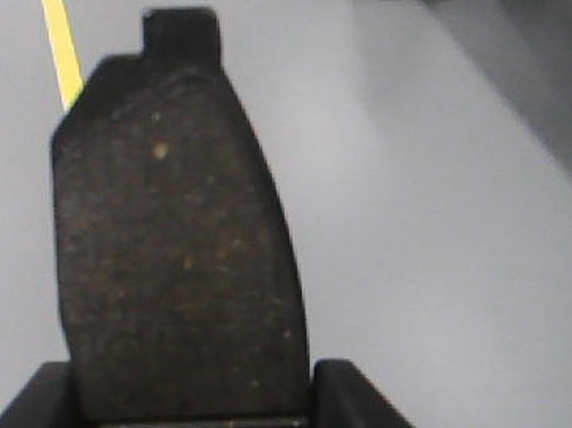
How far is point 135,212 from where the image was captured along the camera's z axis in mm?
124

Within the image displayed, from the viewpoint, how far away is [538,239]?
162.4cm

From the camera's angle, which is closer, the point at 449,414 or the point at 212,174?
the point at 212,174

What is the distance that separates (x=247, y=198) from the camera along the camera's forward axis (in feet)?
0.42

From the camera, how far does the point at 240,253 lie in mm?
126

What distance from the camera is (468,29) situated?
2.20 metres

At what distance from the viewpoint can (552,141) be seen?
1.87 meters

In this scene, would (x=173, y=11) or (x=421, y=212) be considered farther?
(x=421, y=212)

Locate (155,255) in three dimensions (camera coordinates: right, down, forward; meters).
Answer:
(-0.021, 0.007, 0.124)

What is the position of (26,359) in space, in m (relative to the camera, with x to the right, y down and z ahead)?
(-0.429, 0.241, 1.249)

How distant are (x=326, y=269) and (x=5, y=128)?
0.78 metres

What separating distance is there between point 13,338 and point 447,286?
79.7 cm

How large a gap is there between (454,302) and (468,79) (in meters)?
0.75

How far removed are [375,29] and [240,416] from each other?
2.10 meters

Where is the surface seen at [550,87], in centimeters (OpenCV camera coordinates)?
(64.8, -31.3, 202.7)

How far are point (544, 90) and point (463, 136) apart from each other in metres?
0.31

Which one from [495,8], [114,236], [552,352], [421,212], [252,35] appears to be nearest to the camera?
[114,236]

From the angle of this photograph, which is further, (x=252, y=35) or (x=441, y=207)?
(x=252, y=35)

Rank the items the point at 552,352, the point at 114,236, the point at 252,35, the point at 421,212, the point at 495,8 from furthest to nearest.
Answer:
the point at 495,8 > the point at 252,35 > the point at 421,212 > the point at 552,352 > the point at 114,236

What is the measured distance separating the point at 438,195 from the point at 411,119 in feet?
0.85

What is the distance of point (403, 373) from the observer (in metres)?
1.35

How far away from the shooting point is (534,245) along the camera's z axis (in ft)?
5.29

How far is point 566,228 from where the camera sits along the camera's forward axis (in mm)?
1658
